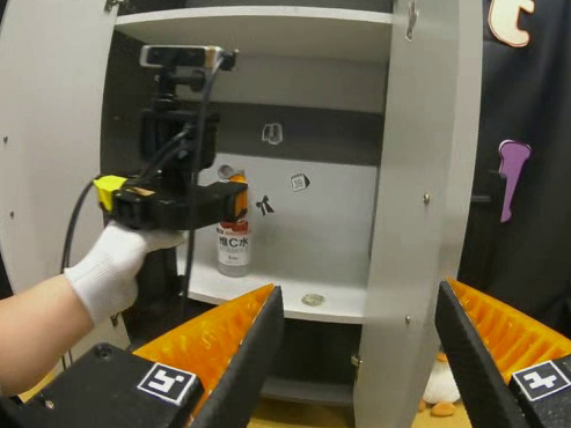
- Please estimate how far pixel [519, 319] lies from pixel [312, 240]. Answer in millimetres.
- roughly 576 mm
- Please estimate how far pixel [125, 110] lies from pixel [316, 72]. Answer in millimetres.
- roughly 364 mm
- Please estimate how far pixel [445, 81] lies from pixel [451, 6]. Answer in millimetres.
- roughly 55 mm
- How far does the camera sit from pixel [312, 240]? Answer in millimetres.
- roughly 674 mm
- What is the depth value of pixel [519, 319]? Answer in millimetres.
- roughly 99 mm
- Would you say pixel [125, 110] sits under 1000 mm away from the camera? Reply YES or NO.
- YES
